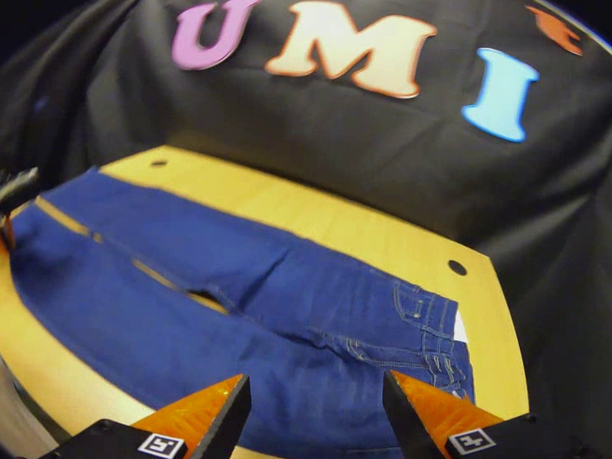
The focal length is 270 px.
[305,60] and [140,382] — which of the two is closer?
[140,382]

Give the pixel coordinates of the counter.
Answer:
(317,214)

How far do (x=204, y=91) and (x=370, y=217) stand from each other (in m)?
0.63

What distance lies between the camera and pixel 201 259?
14.52 inches

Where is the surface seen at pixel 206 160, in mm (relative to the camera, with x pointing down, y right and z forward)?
(-266, -324, 813)

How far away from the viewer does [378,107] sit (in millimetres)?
569

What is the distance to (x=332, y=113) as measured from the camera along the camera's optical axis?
2.018 ft

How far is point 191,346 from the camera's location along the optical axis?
0.802ft

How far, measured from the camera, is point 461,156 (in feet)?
1.85

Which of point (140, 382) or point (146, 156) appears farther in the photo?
point (146, 156)

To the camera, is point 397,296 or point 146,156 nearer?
point 397,296

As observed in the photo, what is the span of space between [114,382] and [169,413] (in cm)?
18.1

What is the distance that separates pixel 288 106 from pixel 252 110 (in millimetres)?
107

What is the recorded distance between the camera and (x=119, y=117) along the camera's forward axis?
0.73m

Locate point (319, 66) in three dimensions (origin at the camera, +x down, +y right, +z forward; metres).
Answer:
(-0.460, 0.028, 0.544)

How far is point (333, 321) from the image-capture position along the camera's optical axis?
0.33 m

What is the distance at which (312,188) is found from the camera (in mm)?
759

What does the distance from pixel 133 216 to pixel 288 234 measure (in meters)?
0.32
